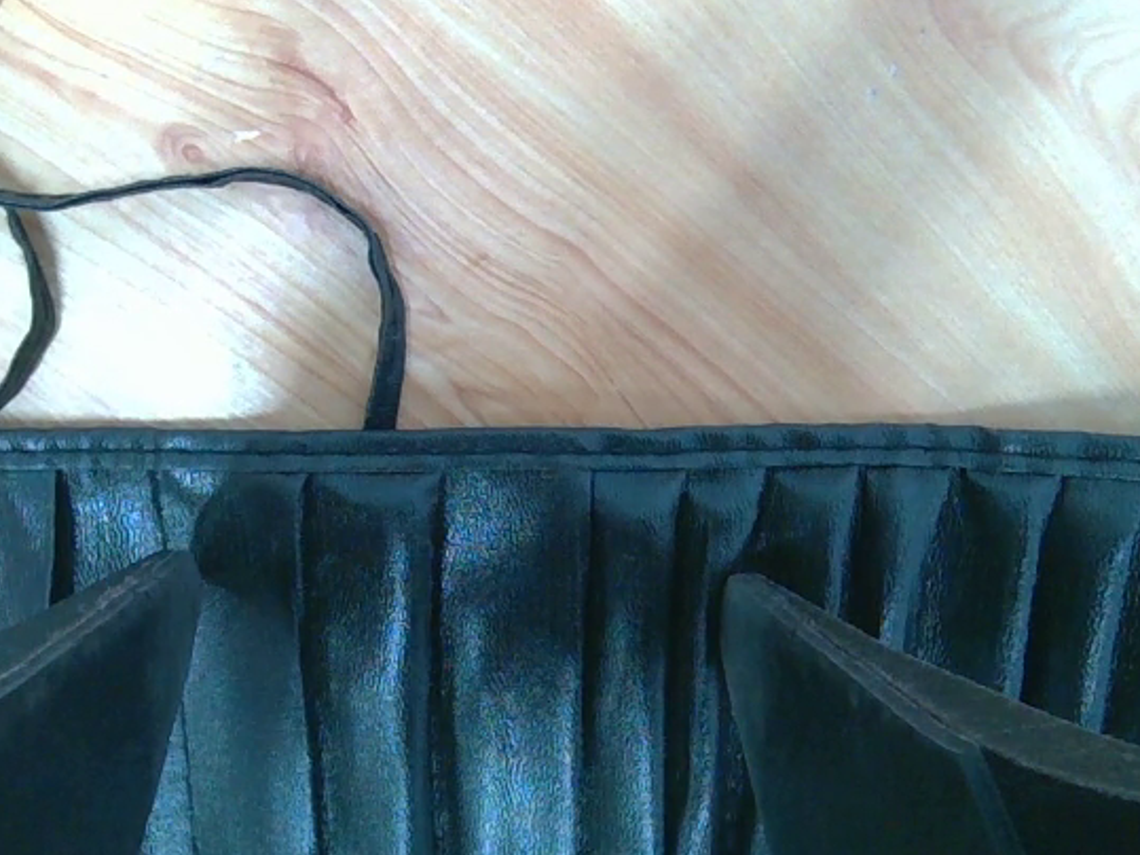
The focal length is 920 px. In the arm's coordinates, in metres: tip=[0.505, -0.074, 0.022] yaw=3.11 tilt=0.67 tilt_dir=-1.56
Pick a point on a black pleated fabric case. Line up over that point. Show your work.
Black pleated fabric case: pixel (453, 767)
Going straight down, the gripper lands at: (456, 588)
Gap right in the picture ≈ 0.001 m
Gap up in the picture ≈ -0.027 m
Picture right, in the arm's axes = (cos(yaw), sin(yaw)) = (cos(3.11), sin(3.11)) = (-1.000, 0.032)
Picture up, in the arm's axes = (-sin(yaw), cos(yaw)) = (-0.032, -1.000)
Move = gap right * picture right + gap up * picture up = 0.001 * (-1.000, 0.032) + (-0.027) * (-0.032, -1.000) = (0.000, 0.027) m
Goal = tip + move = (0.505, -0.074) + (0.000, 0.027) = (0.505, -0.047) m
Length of the move = sqrt(0.000^2 + 0.027^2) = 0.027 m
Already lined up (within 0.02 m)? 0.027 >= 0.02, so no
